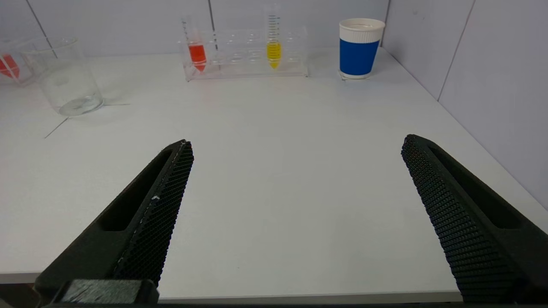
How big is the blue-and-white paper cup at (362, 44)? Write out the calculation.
Real size ≈ 10.6 cm
Edges: (362, 18), (362, 78)
Size in pixels = 78 - 18 = 60 px
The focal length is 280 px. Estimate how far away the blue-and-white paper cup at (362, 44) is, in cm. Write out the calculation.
Distance = focal length · real size / size in pixels = 280 · 10.6 / 60 = 49.5 cm
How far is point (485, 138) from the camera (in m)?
0.345
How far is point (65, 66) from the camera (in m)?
0.402
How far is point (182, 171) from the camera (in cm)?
11.3
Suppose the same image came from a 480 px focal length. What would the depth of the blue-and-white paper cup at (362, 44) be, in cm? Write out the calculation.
Distance = focal length · real size / size in pixels = 480 · 10.6 / 60 = 84.8 cm
